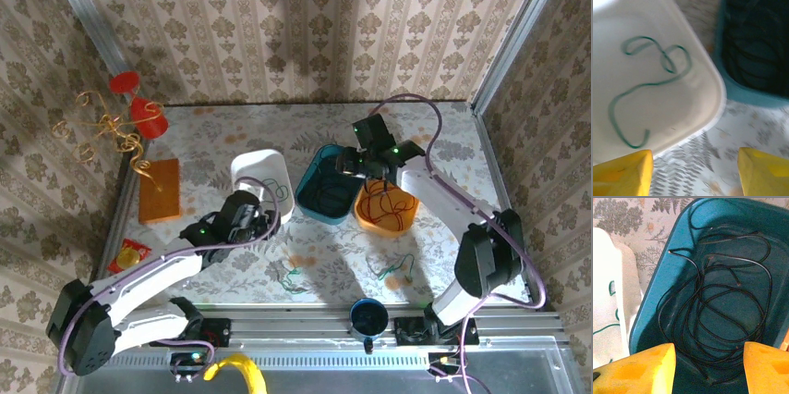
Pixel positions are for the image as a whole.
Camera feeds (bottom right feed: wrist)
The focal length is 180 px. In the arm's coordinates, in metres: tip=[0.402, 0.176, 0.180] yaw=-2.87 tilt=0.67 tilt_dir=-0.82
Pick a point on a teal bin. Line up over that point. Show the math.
Teal bin: at (650, 311)
Spot straight below the gripper: (749, 325)
Offset right in the image ≈ -0.123 m
Offset up in the image ≈ 0.021 m
Image right, in the arm's axes = (cos(yaw), sin(yaw)) = (cos(-2.87), sin(-2.87)) = (-0.963, -0.268)
Image up, in the arm's axes = (-sin(yaw), cos(yaw)) = (0.268, -0.963)
Move = offset right × image right + offset up × image up = -0.123 × (-0.963, -0.268) + 0.021 × (0.268, -0.963) = (0.124, 0.013) m
Target = tip + move = (0.402, 0.176) + (0.124, 0.013) = (0.526, 0.189) m
Distance to move = √(0.124² + 0.013²) = 0.125 m
Lined up before moving (within 0.02 m)? 0.125 ≥ 0.02, so no
